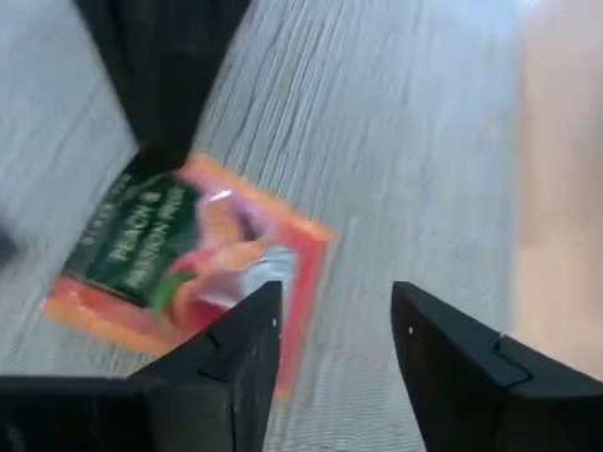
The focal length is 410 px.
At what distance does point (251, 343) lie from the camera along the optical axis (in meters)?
0.07

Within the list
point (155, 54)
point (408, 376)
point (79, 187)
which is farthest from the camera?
point (79, 187)

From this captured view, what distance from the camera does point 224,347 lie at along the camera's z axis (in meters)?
0.07

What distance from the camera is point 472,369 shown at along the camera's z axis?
0.06 meters

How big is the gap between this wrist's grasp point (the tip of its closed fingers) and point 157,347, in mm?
65

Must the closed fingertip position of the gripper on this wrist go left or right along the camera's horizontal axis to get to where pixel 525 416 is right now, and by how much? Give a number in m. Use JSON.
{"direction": "right", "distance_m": 0.021}

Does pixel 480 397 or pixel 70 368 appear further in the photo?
pixel 70 368

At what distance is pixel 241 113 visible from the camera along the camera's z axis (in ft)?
0.65

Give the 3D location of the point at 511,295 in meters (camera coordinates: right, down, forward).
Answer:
(0.094, 0.031, 0.183)

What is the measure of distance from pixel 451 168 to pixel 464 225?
0.107ft

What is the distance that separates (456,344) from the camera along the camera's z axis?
0.07 meters

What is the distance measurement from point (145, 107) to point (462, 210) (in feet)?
0.49

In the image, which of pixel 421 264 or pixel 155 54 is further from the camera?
pixel 421 264

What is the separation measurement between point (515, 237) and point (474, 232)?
0.02 m

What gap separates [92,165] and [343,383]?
138 mm

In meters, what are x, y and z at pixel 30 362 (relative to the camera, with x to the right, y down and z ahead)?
(-0.092, 0.047, 0.135)

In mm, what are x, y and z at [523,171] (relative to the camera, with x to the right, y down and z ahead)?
(119, -29, 220)

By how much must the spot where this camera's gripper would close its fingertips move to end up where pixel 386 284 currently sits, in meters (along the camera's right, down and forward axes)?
(0.029, 0.005, 0.064)

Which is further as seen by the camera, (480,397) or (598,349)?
(598,349)

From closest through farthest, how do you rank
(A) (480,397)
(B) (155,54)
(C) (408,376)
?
(A) (480,397)
(C) (408,376)
(B) (155,54)

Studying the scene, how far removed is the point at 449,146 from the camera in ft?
0.72

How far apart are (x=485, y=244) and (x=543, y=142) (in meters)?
0.09

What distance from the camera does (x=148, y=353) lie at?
137 millimetres

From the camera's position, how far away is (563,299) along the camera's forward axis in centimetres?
18.7

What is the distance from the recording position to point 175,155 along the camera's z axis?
0.457ft

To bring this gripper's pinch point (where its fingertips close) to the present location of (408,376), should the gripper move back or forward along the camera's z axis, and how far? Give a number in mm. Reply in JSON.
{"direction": "back", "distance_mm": 22}

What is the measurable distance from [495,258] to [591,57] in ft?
0.53
